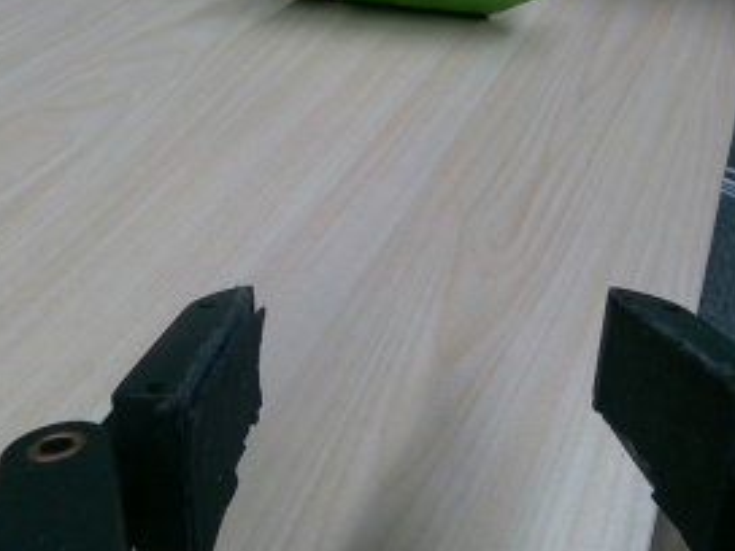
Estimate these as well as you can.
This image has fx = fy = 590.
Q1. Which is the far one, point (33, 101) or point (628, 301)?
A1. Point (33, 101).

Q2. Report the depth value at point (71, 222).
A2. 201 mm.

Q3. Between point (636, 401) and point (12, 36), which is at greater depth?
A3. Point (12, 36).

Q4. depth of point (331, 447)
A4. 160 mm.

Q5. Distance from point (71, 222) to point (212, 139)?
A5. 61 mm.

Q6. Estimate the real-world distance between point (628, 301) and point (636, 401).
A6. 16 mm.

